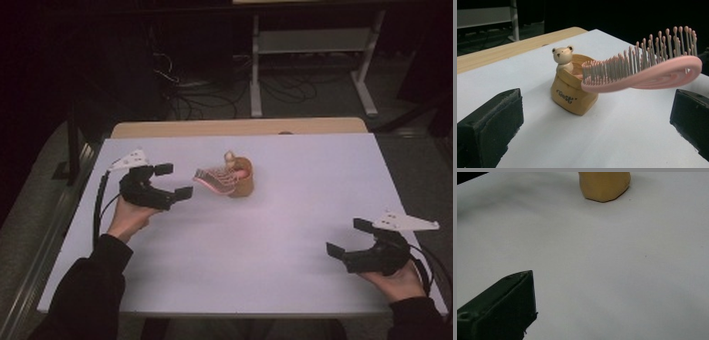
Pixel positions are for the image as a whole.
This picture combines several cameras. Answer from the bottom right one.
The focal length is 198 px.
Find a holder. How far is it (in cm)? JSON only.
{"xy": [602, 176], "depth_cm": 27.9}
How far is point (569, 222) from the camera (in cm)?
28.7
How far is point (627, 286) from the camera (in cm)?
19.0
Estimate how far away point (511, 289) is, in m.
0.075
